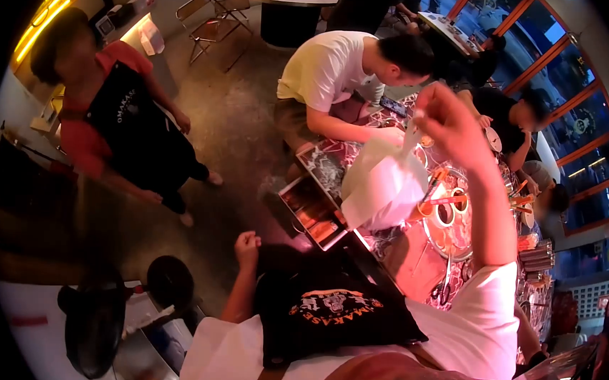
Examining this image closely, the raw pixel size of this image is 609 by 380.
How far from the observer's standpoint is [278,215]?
154.4 centimetres

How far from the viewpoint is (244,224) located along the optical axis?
1.498m

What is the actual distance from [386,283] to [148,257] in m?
1.619

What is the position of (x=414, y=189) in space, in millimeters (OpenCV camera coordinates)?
(191, -2, 349)

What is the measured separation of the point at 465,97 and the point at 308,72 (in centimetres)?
105.3

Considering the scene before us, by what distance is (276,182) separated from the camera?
1.603m

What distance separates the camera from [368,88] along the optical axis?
1047mm

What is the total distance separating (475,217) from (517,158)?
1443 mm

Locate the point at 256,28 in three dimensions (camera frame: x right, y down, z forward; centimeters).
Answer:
(-59.1, -187.8, 198.9)

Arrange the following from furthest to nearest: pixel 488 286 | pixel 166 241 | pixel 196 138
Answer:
pixel 196 138, pixel 166 241, pixel 488 286

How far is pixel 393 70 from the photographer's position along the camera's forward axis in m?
0.673

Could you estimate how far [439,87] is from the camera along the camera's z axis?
215mm

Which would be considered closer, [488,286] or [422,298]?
[488,286]

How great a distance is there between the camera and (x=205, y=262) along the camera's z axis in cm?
141.8

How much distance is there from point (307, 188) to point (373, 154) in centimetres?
52.1

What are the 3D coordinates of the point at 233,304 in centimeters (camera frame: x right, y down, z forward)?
(-18.5, 28.8, 48.3)

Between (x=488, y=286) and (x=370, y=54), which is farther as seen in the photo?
(x=370, y=54)

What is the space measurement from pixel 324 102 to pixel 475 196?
2.168ft

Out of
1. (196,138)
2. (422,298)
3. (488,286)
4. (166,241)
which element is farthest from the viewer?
(196,138)

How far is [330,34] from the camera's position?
0.682 metres

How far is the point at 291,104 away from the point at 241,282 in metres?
0.846

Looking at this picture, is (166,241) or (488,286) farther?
(166,241)

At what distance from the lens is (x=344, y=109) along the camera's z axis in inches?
46.25
